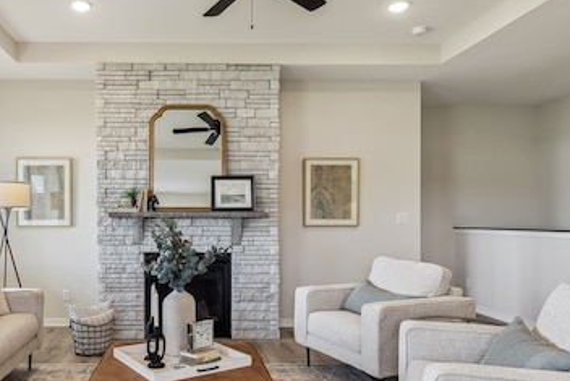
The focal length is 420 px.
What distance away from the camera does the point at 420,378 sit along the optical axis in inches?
77.5

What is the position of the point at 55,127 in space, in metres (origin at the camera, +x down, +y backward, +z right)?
(-0.67, -4.11, -2.42)

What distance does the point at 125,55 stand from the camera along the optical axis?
3858 mm

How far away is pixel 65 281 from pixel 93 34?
244 cm

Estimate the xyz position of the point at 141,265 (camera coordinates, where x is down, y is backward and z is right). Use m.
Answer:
(0.72, -3.82, -1.39)

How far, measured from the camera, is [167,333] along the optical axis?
7.33ft

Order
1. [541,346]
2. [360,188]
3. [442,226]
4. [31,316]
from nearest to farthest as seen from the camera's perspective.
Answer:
[541,346], [31,316], [360,188], [442,226]

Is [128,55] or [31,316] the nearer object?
[31,316]

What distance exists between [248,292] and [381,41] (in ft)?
8.71

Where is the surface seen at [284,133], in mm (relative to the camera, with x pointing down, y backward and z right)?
(-578, -4537, -58)

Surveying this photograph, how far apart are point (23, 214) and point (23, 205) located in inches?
31.9

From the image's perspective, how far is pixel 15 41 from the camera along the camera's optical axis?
3.58 metres

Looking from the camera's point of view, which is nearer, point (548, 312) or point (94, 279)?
point (548, 312)

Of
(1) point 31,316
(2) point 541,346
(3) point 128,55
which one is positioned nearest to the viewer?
(2) point 541,346

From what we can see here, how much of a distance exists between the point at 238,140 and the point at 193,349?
2.32 meters

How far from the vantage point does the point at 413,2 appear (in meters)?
3.54

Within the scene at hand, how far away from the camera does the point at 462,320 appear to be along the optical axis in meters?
3.10

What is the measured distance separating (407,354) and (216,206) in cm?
227

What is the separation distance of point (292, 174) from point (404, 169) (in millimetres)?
1182

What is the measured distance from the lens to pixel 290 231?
4.49 m

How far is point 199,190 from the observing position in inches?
157

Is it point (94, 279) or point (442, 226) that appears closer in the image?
point (94, 279)

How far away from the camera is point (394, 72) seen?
456 cm
